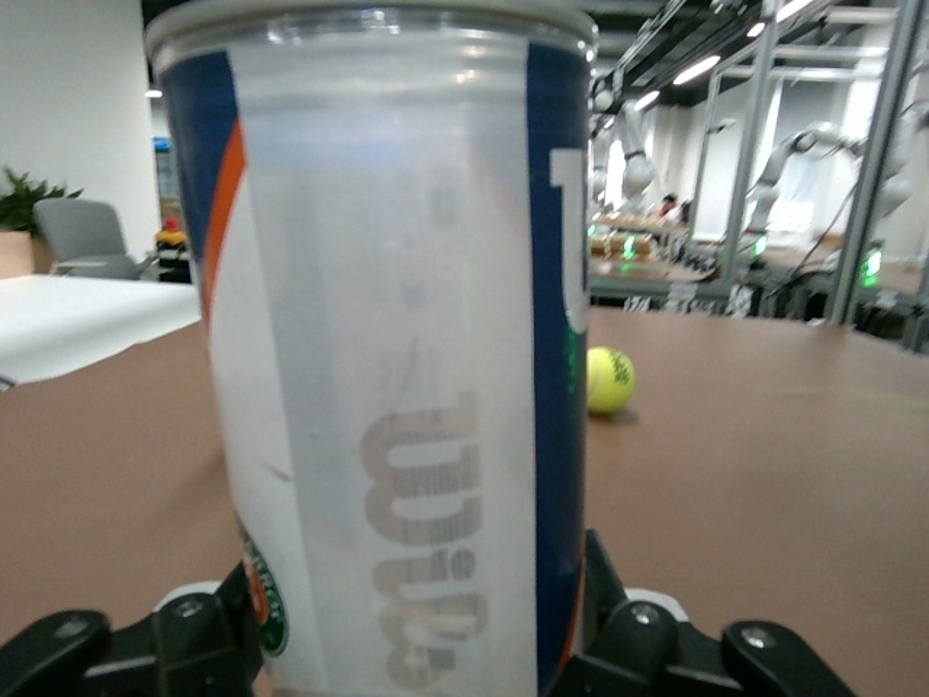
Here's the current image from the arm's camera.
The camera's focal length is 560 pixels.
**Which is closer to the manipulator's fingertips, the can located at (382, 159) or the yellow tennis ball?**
can

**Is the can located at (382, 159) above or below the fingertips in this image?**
above

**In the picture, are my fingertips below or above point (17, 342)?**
below

